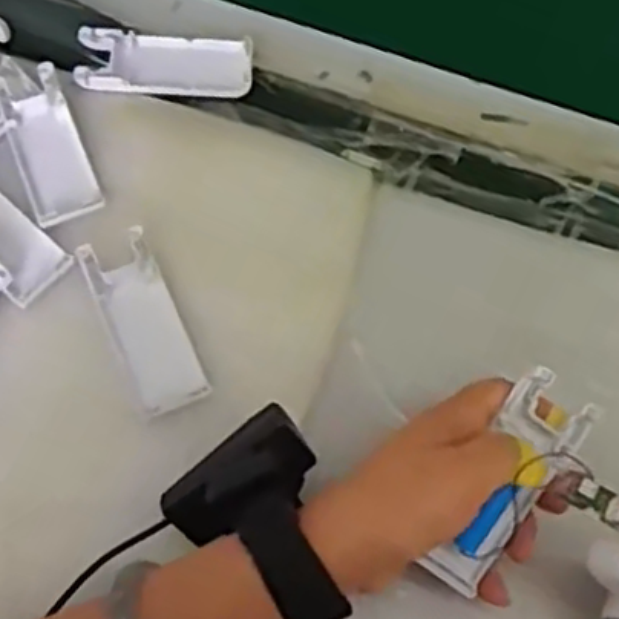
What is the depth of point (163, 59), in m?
0.574
